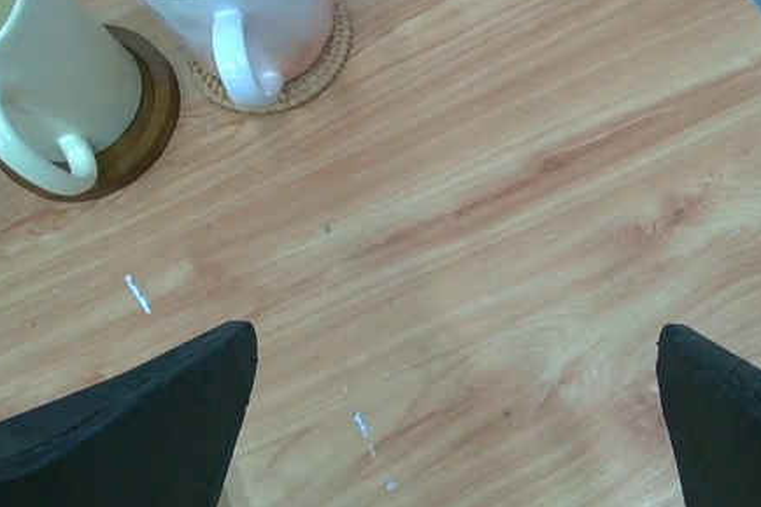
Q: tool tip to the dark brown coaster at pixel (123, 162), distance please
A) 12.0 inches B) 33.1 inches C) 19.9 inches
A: A)
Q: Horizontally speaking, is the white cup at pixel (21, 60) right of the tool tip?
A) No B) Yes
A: A)
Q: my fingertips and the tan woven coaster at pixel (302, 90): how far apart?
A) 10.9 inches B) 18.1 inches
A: A)
